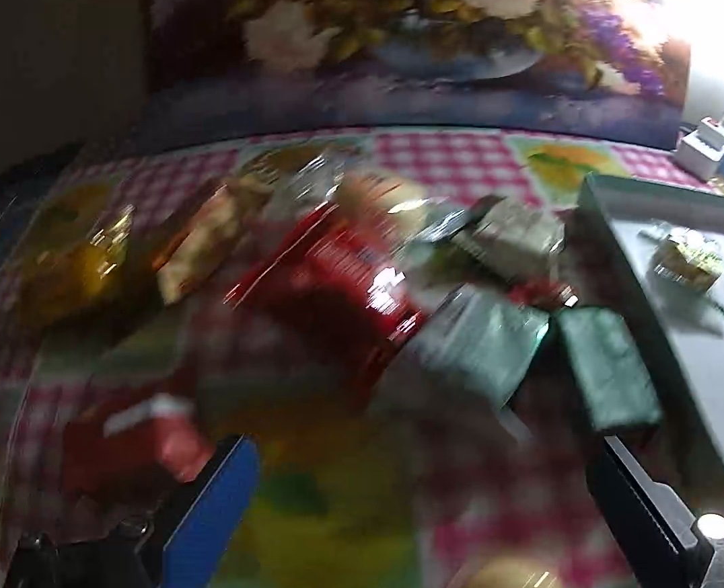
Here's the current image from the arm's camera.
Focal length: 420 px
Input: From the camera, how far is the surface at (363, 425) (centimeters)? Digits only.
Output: 18.1
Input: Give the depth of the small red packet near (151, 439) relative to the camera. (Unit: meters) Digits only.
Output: 0.153
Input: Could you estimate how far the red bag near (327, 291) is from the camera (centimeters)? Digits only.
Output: 17.7
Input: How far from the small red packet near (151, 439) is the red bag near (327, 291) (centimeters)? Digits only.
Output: 10.1
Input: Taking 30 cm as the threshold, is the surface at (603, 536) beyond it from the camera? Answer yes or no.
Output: No
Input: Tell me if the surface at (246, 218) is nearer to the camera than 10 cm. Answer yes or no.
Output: No
